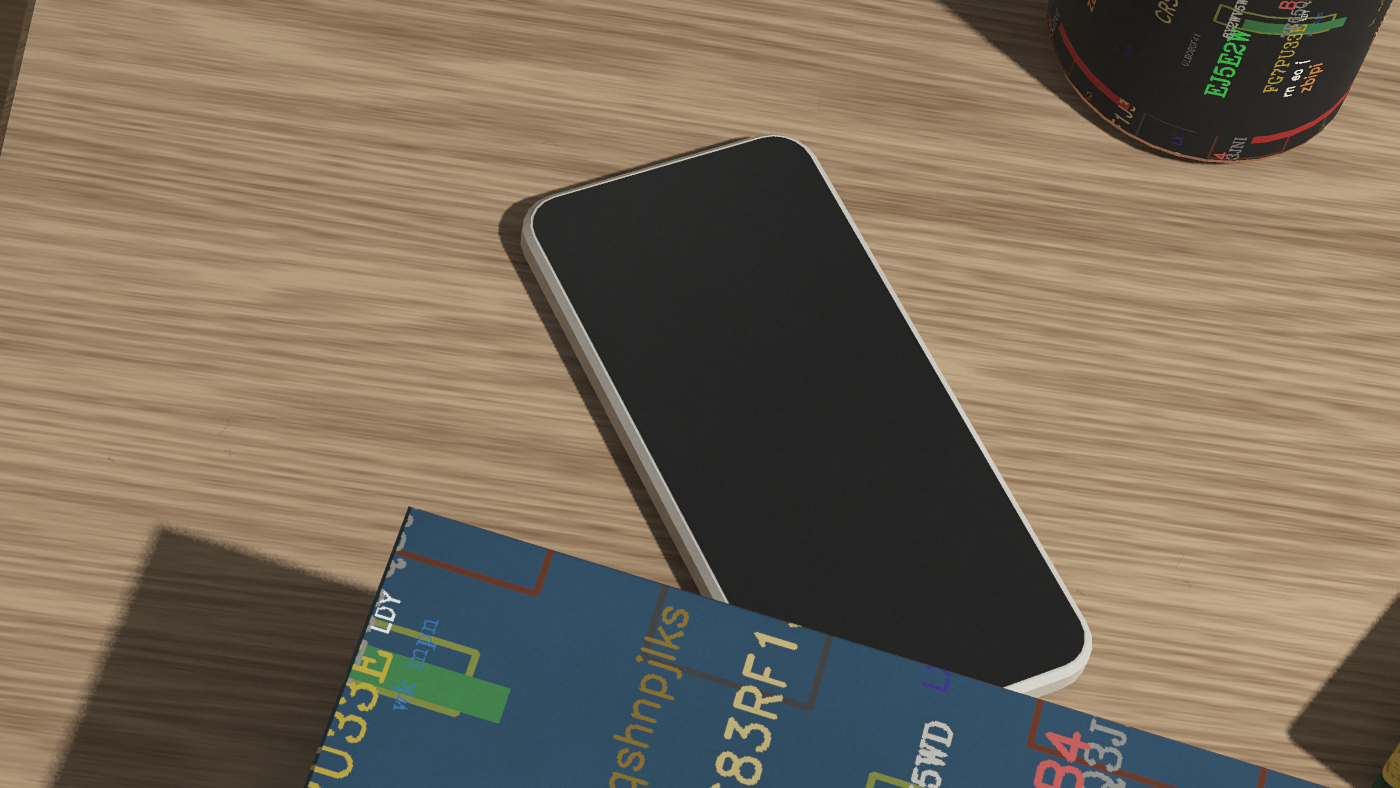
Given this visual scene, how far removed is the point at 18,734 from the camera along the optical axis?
69.0 centimetres

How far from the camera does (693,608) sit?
65.7 cm

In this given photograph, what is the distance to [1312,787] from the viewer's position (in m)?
0.656

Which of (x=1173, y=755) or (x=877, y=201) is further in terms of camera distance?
(x=877, y=201)

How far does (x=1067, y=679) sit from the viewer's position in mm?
726

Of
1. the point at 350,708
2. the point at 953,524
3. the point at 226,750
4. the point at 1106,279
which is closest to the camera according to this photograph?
the point at 350,708

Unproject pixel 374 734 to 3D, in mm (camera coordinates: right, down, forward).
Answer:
(-59, 61, 632)

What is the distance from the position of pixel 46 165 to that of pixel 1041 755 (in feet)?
0.865

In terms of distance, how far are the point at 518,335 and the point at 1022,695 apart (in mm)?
159

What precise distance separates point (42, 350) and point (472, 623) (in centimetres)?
14.3

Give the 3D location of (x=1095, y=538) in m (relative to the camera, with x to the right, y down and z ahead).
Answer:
(0.085, 0.031, 0.753)

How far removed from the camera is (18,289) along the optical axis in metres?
0.747

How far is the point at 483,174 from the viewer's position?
2.568 ft

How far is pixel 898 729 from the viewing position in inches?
25.56

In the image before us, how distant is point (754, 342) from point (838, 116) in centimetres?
7.5

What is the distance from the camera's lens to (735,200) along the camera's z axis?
77.9cm

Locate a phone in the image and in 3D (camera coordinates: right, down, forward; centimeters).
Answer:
[797,415], at (2.1, 0.5, 74.9)

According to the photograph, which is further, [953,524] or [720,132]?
[720,132]
